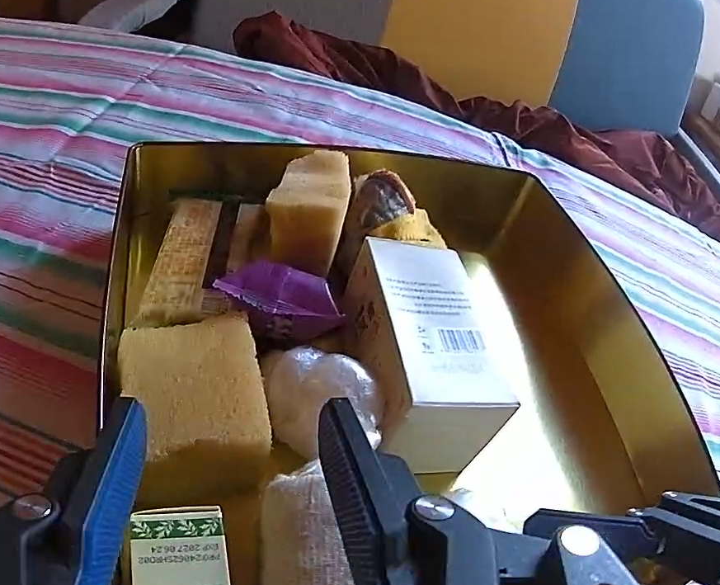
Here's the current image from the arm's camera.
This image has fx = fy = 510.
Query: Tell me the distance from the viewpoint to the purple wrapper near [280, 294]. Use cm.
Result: Approximately 21.7 cm.
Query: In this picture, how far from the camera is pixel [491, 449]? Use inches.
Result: Approximately 9.7 in.
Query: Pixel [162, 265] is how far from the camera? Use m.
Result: Approximately 0.235 m.
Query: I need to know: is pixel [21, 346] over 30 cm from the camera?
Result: No.
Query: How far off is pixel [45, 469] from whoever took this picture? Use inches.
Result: Approximately 6.6 in.
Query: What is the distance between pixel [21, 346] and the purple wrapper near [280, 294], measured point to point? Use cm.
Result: Approximately 12.7 cm.
